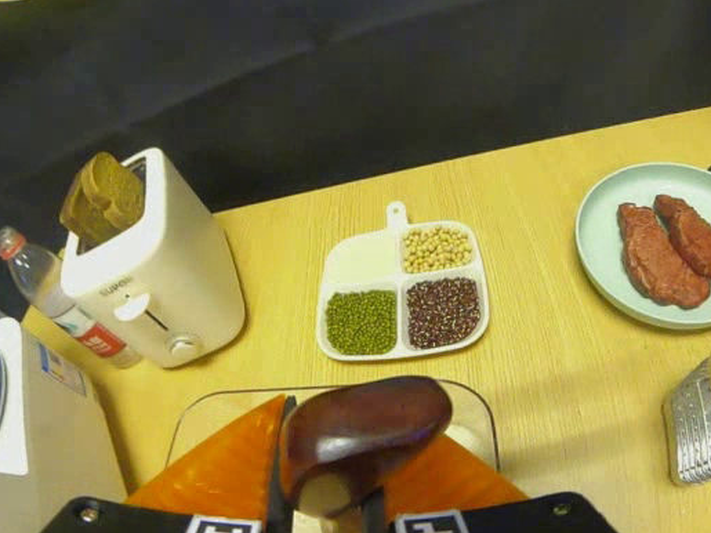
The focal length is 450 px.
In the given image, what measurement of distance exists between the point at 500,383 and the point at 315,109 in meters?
0.436

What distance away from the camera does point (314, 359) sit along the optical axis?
0.403m

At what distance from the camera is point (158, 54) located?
46.4 centimetres

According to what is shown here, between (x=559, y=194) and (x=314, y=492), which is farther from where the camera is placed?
(x=559, y=194)

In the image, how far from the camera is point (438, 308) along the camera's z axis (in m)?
0.386

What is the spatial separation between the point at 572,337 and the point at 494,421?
100 mm

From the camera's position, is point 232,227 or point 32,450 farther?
point 232,227

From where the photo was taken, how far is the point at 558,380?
0.313 meters

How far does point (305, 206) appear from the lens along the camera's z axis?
1.838 feet

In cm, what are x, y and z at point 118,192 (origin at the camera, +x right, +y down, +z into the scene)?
(-22.3, -7.4, 37.0)

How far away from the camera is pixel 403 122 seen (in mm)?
569

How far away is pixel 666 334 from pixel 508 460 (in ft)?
0.559

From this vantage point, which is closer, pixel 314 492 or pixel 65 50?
pixel 314 492

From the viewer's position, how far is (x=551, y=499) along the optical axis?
7.6 centimetres

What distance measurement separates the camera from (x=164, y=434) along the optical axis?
0.384m

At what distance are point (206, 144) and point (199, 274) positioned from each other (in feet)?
0.932

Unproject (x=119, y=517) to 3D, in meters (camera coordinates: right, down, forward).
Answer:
(-0.045, 0.059, 0.066)

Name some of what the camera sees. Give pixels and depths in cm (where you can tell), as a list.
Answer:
- wooden spoon (362, 424): 8.1 cm
- rice cooker (0, 441): 22.3 cm
- toaster (152, 278): 33.9 cm
- clear dish (472, 410)
- small bottle (49, 289): 35.2 cm
